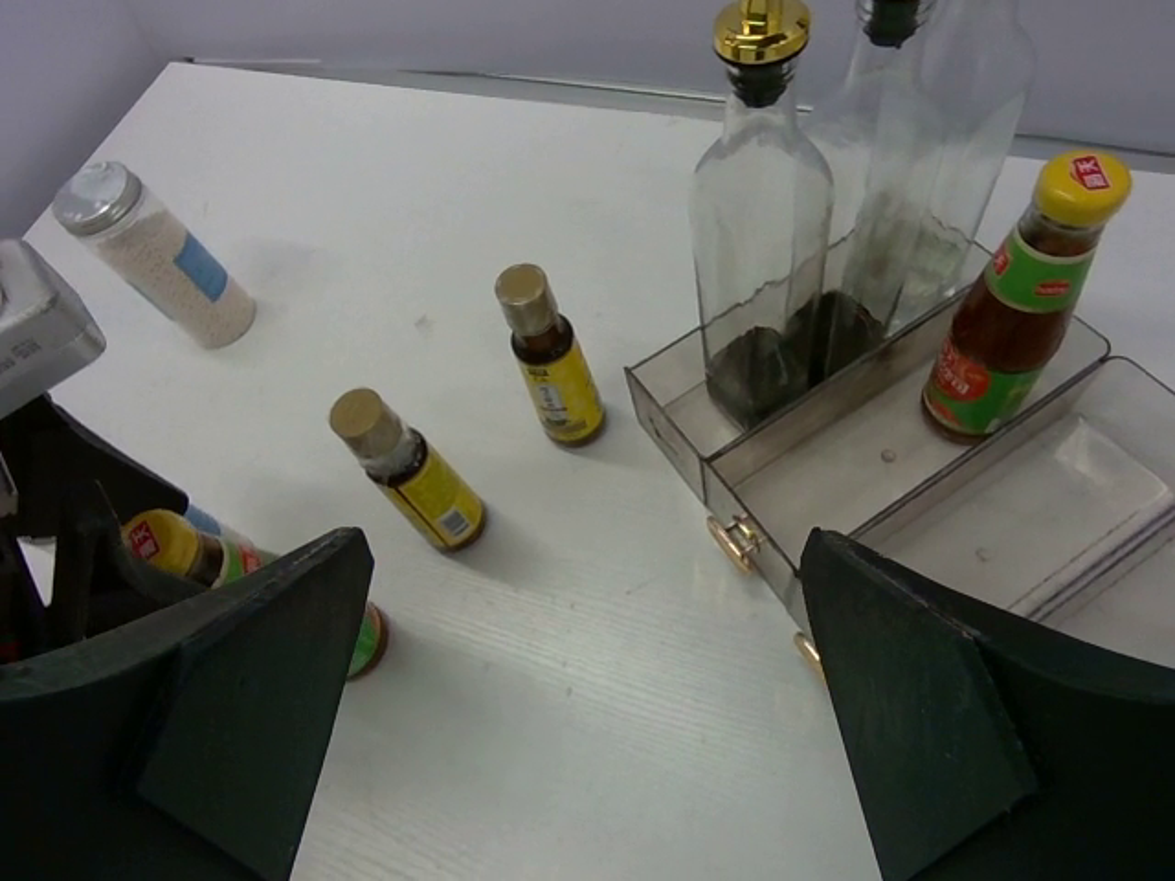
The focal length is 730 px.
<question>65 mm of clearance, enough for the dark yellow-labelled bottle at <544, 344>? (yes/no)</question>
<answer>Yes.</answer>
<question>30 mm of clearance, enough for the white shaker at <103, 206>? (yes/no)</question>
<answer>No.</answer>
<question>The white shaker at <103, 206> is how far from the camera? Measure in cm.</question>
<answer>Close to 47.2 cm.</answer>
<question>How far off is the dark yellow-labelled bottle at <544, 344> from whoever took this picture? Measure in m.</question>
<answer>Maybe 0.396 m.</answer>
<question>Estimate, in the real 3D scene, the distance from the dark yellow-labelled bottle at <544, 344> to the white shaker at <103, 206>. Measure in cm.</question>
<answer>approx 32.1 cm</answer>
